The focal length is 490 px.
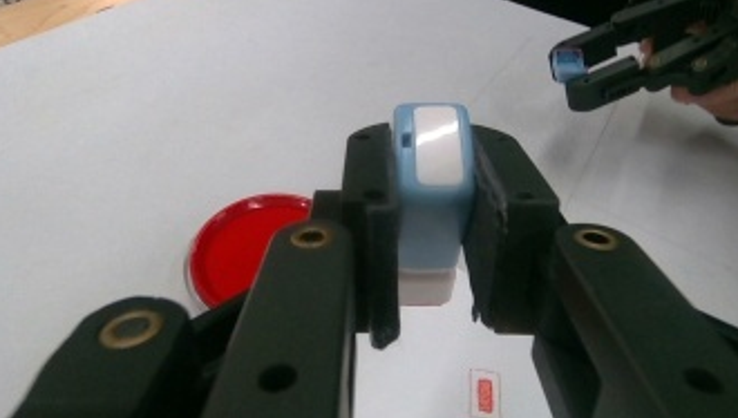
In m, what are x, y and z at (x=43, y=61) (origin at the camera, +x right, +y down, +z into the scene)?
(-0.223, -0.102, 0.344)

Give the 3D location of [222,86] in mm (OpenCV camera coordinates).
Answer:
(-101, -86, 343)

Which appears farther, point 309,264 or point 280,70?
point 280,70

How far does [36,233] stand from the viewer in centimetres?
24.6

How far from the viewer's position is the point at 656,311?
0.060 metres

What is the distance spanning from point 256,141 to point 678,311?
0.903 ft

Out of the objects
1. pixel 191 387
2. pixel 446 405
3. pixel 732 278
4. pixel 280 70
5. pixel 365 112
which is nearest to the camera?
pixel 191 387

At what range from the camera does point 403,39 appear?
0.414 meters

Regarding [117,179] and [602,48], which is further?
[602,48]

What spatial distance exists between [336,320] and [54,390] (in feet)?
0.100

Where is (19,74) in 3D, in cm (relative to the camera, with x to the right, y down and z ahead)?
(-23.1, -8.9, 33.1)

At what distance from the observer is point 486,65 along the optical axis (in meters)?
0.396

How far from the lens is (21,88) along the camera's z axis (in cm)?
32.2

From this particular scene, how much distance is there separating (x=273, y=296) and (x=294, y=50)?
1.149ft

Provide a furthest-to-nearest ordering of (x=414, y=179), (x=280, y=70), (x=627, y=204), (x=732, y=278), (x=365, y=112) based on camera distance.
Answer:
(x=280, y=70) > (x=365, y=112) > (x=627, y=204) > (x=732, y=278) > (x=414, y=179)

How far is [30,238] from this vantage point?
9.61 inches

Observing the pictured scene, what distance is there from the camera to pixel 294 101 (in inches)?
13.34

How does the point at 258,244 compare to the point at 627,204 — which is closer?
the point at 258,244

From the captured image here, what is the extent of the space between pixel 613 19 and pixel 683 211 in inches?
5.06

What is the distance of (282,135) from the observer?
313 millimetres

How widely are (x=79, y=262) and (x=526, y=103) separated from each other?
0.305 meters

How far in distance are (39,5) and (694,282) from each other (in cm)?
53.9

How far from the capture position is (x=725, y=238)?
281mm
